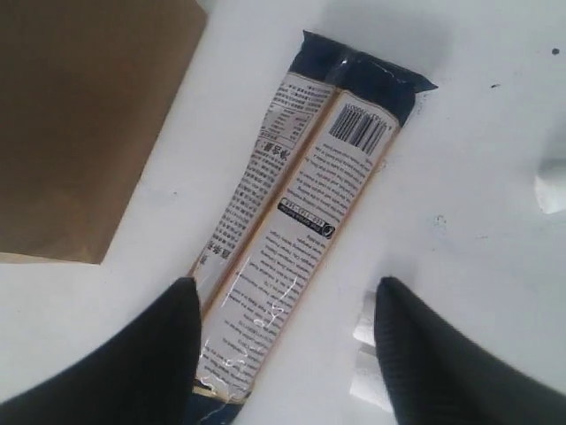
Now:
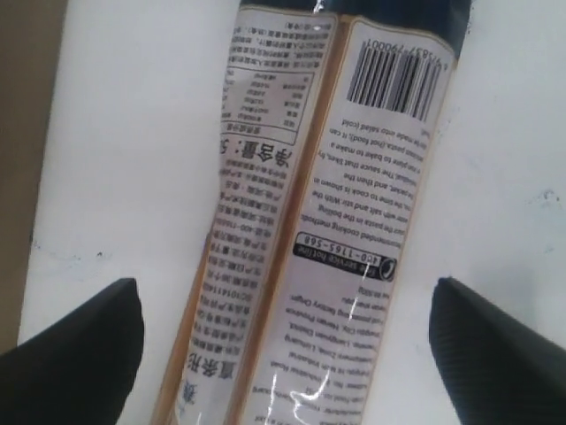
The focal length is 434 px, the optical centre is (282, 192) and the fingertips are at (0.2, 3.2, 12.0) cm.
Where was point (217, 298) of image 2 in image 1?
[230, 216]
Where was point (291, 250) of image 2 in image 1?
[276, 205]
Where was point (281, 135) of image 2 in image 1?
[287, 143]
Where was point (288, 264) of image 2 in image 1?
[273, 212]
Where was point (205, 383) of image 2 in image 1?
[212, 256]
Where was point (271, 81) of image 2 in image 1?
[291, 114]
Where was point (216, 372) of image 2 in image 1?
[219, 252]
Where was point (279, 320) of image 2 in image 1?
[260, 241]
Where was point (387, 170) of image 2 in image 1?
[340, 175]
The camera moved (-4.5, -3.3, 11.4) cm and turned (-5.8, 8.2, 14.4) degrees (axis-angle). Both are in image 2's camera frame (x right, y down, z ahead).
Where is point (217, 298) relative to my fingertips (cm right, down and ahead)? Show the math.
In image 1: (230, 216)
Lens distortion: small
Corrected for the turn = (230, 216) rotated by (5.8, -8.2, -14.4) degrees = (169, 193)
Disparity in y = 193 − 298 = -105 px
Pixels from centre = 193 − 192 = 1 px
Depth = (focal length × move down − pixels from centre × move ahead) ÷ disparity = (434 × (-3.3) − 1 × 11.4) ÷ (-105) = (-1432.2 − 11.4) ÷ (-105) = -1443.6 ÷ (-105) = 13.7 cm
Right of the camera = (x − centre x) × depth ÷ focal length = (217 − 282) × 13.7 ÷ 434 = -2.1 cm
Down from the camera = (y − centre y) × depth ÷ focal length = (298 − 192) × 13.7 ÷ 434 = 3.3 cm
Offset = (right, down, depth) − fingertips = (-2.1, 3.3, 13.7) − (0.2, 3.2, 12.0) = (-2.3, 0.1, 1.7) cm
Between the fingers? no
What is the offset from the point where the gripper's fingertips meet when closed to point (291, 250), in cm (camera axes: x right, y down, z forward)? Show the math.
In image 1: (276, 205)
Lens distortion: small
Corrected for the turn = (276, 205) rotated by (5.8, -8.2, -14.4) degrees = (212, 170)
Disparity in y = 170 − 250 = -80 px
Pixels from centre = 170 − 192 = -22 px
Depth = (focal length × move down − pixels from centre × move ahead) ÷ disparity = (434 × (-3.3) − (-22) × 11.4) ÷ (-80) = (-1432.2 − (-250.8)) ÷ (-80) = -1181.4 ÷ (-80) = 14.8 cm
Right of the camera = (x − centre x) × depth ÷ focal length = (291 − 282) × 14.8 ÷ 434 = 0.3 cm
Down from the camera = (y − centre y) × depth ÷ focal length = (250 − 192) × 14.8 ÷ 434 = 2.0 cm
Offset = (right, down, depth) − fingertips = (0.3, 2.0, 14.8) − (0.2, 3.2, 12.0) = (0.1, -1.2, 2.8) cm
Between the fingers? no
